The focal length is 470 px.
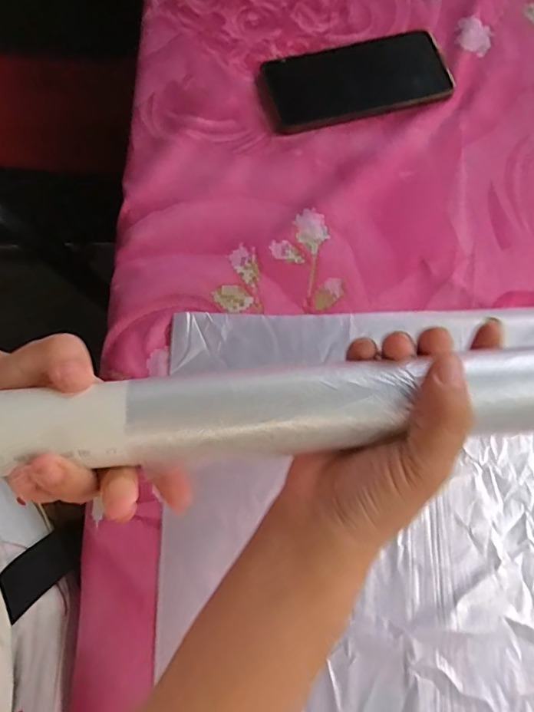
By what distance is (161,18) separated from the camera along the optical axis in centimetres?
45.2

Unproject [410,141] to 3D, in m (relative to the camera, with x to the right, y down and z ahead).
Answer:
(0.125, -0.186, 0.412)

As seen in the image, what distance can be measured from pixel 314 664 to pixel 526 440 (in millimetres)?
229

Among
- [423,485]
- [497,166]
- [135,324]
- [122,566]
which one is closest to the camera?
[423,485]

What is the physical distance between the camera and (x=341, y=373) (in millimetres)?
213

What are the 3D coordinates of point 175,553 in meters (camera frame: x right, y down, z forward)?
(-0.062, 0.135, 0.323)

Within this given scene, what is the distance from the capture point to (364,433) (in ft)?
0.683

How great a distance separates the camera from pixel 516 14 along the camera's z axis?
1.465 ft

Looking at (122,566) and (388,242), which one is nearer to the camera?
(122,566)

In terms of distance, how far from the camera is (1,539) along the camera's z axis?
13.00 inches

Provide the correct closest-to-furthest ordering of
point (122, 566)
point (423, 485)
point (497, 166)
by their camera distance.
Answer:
1. point (423, 485)
2. point (122, 566)
3. point (497, 166)

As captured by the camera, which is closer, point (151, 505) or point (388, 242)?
point (151, 505)

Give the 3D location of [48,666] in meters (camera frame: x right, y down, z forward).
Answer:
(-0.144, 0.205, 0.312)

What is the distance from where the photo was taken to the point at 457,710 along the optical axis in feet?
0.975

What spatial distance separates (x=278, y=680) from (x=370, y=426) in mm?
115

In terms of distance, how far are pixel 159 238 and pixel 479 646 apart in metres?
0.372

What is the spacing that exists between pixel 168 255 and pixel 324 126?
0.180 metres

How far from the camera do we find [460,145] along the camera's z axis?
411 mm

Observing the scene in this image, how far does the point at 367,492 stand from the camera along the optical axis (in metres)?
0.199

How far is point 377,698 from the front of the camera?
0.299m

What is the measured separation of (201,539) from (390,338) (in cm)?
20.0

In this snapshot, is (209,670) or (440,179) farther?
(440,179)

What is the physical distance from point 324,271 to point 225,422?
0.201m
